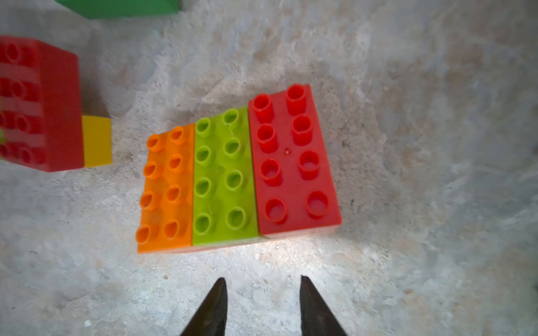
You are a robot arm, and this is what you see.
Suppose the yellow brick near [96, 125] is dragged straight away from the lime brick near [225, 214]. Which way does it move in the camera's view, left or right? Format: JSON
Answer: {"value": "left"}
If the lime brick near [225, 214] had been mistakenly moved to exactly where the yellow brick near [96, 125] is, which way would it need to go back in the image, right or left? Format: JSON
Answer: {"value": "right"}
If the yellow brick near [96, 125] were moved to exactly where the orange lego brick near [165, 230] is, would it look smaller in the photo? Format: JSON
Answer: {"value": "no"}
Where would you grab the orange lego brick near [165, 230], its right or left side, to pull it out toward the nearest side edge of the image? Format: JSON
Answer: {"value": "left"}
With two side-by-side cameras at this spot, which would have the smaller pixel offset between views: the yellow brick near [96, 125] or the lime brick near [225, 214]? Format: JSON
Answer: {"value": "the yellow brick"}
